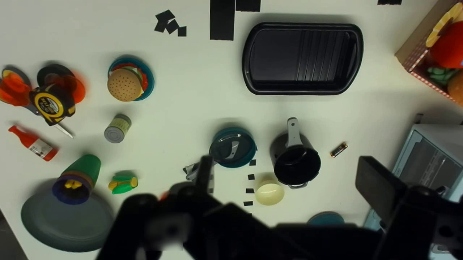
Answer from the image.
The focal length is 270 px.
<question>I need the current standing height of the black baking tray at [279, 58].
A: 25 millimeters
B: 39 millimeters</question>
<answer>A</answer>
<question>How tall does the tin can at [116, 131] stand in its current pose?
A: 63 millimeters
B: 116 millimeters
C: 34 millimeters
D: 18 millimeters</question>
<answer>A</answer>
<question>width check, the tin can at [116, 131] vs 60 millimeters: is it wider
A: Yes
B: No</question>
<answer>B</answer>
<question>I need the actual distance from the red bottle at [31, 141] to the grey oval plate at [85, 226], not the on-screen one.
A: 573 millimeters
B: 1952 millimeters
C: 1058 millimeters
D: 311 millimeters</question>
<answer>D</answer>
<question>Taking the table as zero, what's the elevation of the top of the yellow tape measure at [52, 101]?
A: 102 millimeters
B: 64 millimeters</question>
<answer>B</answer>
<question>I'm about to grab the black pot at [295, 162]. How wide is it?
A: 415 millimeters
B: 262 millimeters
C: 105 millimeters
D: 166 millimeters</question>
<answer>C</answer>
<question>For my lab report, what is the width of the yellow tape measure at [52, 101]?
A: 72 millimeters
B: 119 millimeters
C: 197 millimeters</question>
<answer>A</answer>
